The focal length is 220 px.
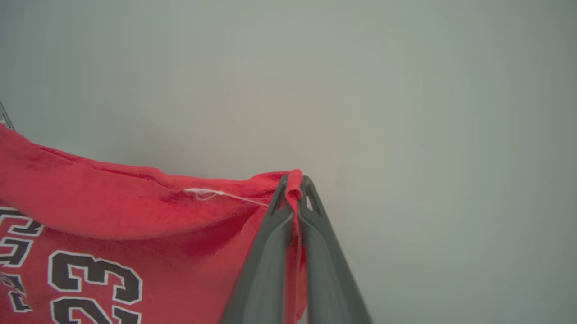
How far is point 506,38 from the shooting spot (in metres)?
0.214

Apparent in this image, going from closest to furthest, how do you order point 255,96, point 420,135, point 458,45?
point 458,45 → point 420,135 → point 255,96

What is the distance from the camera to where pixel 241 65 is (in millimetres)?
296

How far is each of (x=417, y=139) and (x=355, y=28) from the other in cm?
15.3

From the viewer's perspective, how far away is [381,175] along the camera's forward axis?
30.9 centimetres

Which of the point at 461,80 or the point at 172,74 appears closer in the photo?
the point at 461,80

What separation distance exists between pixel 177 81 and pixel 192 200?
0.853ft

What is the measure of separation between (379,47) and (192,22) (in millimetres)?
238

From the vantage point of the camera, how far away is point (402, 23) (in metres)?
0.237

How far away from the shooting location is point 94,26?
1.046 ft

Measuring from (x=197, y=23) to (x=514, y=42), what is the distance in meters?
0.364

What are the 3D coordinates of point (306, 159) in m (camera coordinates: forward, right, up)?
(0.333, 0.030, 0.003)

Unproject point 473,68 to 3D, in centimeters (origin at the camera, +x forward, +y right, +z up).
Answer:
(23.1, 20.1, 10.1)

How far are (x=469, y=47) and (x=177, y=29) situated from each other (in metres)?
0.352

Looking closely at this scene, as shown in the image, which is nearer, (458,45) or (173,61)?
(458,45)

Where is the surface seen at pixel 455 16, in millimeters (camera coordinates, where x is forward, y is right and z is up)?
(220, 175, 150)

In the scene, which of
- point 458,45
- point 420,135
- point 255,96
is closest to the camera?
point 458,45

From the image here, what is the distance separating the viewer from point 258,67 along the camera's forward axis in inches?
11.50

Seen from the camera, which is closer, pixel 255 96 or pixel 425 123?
pixel 425 123

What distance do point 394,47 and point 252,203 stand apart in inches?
9.42

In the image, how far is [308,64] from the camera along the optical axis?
0.911 feet

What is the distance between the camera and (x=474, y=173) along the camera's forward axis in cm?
26.9

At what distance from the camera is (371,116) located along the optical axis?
280 mm
